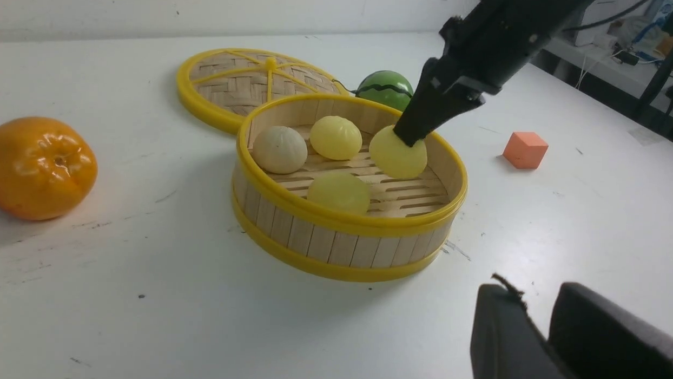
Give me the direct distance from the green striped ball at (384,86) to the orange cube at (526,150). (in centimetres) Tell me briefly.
About 19.5 centimeters, straight-line.
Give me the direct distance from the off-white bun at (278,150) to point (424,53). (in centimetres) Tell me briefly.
About 57.0 centimeters, straight-line.
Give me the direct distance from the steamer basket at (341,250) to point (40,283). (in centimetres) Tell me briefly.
About 21.5 centimeters, straight-line.
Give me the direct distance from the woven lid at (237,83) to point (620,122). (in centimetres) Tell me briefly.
About 65.4 centimeters, straight-line.
